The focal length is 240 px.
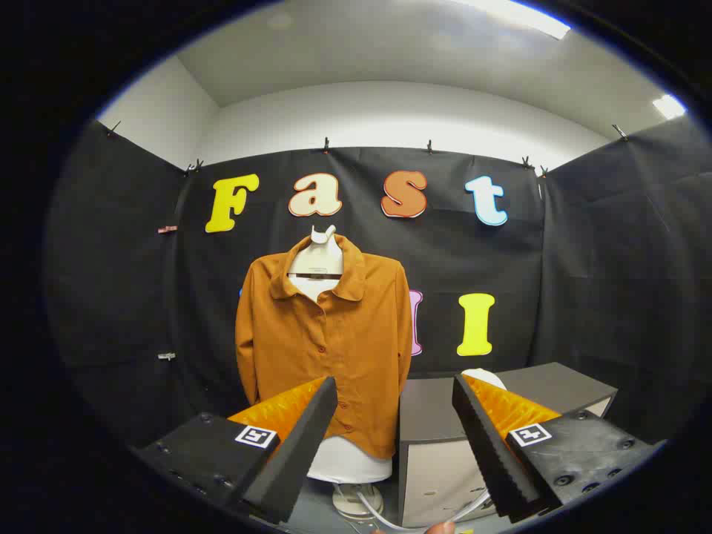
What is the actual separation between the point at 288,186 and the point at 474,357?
1.178 meters

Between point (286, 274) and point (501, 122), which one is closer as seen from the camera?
point (286, 274)

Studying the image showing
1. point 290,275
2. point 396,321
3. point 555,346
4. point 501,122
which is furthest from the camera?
point 501,122

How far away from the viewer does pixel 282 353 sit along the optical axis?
1.715ft

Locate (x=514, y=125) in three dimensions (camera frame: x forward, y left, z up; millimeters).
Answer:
(1003, -905, 1032)

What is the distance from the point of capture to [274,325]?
21.11 inches

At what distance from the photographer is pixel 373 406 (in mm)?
470

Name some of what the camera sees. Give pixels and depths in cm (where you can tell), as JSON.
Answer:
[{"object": "dark box", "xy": [436, 411], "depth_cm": 39.7}, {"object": "white cord", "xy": [382, 520]}, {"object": "white mannequin torso", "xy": [317, 256], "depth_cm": 57.8}, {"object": "orange-brown button shirt", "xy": [323, 337], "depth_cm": 51.9}]

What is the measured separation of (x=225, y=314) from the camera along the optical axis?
0.931 meters

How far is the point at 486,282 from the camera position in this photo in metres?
0.901

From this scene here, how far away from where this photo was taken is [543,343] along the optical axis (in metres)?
0.811

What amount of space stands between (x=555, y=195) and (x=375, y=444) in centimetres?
140.6

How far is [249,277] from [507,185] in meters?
1.161

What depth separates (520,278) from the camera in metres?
0.890

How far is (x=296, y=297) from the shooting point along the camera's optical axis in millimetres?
535

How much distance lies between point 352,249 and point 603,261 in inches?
39.41

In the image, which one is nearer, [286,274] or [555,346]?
[286,274]

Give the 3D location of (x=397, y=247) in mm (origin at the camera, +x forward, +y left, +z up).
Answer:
(955, -162, 91)
